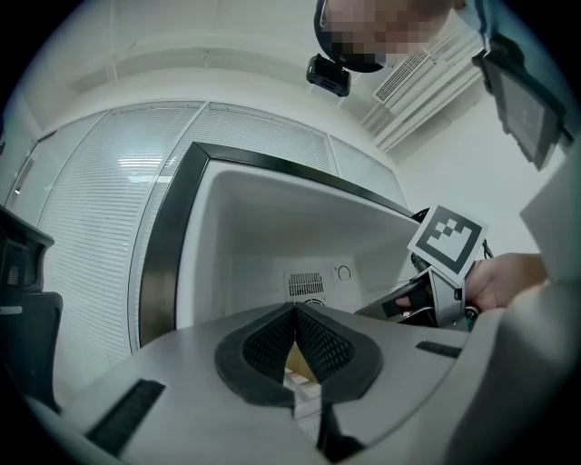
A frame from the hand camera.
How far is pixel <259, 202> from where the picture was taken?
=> approx. 126 mm
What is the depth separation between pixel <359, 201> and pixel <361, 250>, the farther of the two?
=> approx. 189 mm
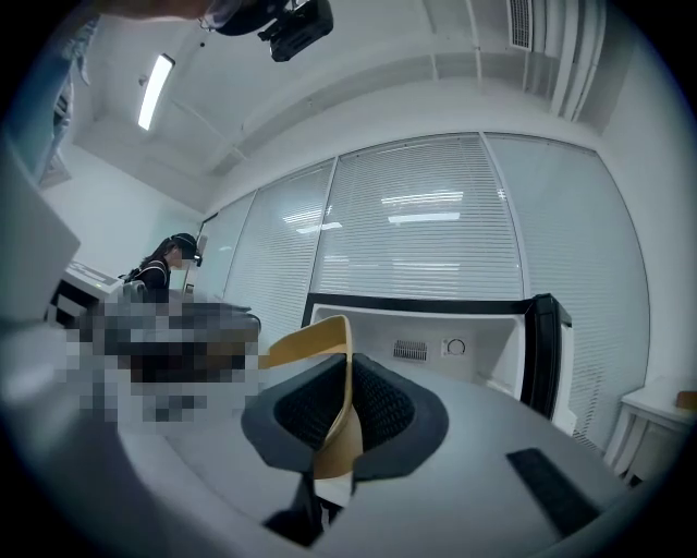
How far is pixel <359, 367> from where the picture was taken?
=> approx. 95 mm
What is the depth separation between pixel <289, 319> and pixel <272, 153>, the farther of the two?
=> approx. 826 mm
